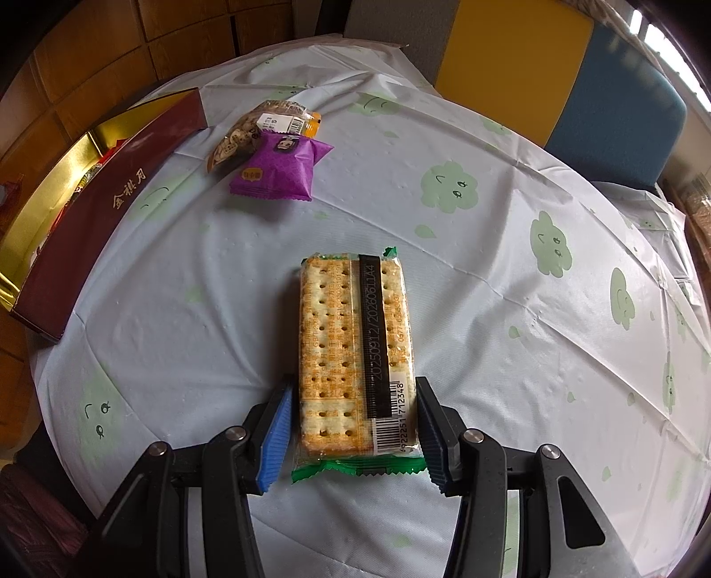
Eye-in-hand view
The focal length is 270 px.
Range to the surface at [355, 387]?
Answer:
approximately 10.2 cm
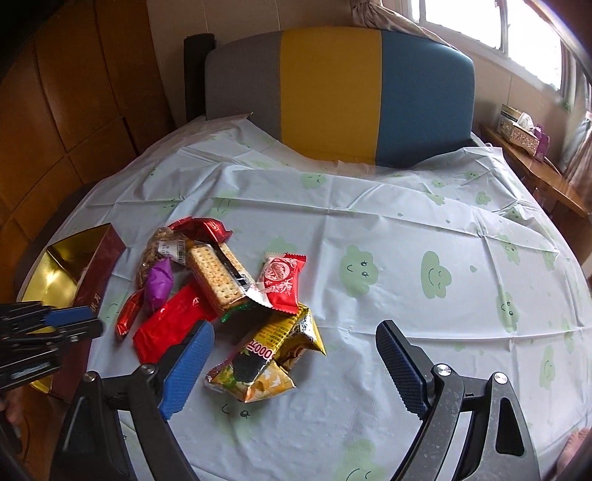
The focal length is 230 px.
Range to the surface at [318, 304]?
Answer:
approximately 22.3 cm
